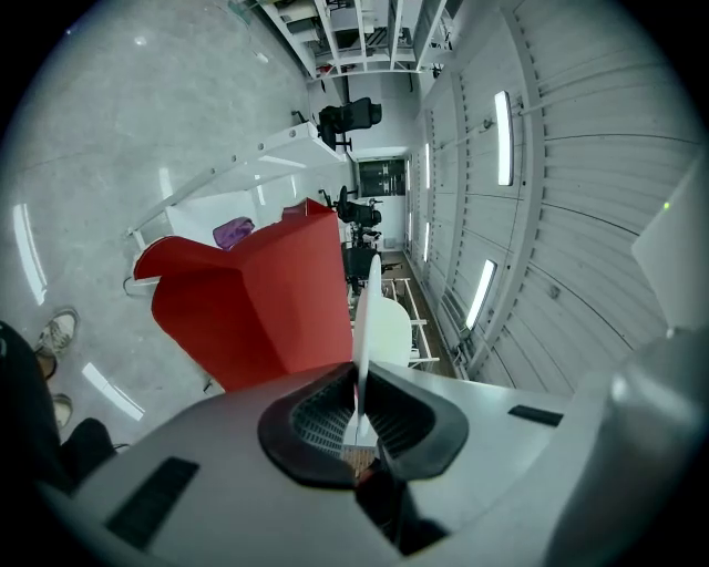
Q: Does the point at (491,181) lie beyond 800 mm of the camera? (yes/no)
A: yes
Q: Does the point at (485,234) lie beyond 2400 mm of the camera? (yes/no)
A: no
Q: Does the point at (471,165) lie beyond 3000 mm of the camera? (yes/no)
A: no
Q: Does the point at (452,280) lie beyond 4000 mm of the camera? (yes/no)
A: no
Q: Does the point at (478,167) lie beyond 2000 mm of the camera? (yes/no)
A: no
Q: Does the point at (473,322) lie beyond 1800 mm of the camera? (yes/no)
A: no
